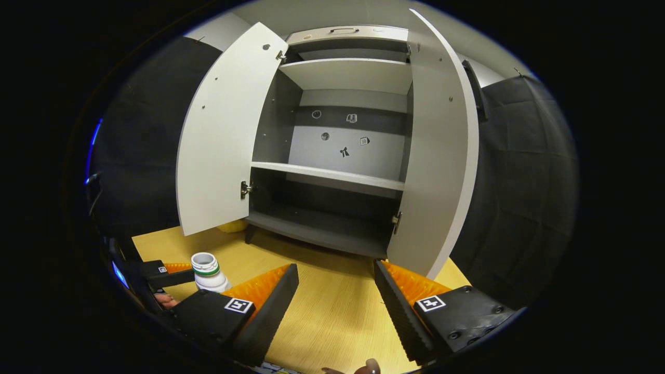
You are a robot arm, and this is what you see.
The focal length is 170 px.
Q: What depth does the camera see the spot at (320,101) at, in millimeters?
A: 654 millimeters
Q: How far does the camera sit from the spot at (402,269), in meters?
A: 0.119 meters
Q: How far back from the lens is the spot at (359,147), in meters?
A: 0.646 meters
